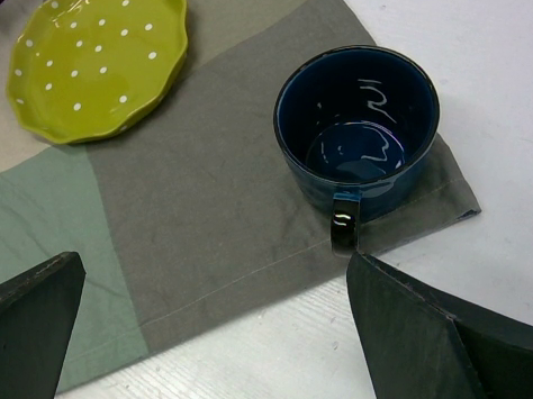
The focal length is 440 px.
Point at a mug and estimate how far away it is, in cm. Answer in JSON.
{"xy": [357, 123], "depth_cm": 32.1}
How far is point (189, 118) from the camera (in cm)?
37.6
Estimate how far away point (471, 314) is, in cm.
8.9
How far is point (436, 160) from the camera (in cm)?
29.8
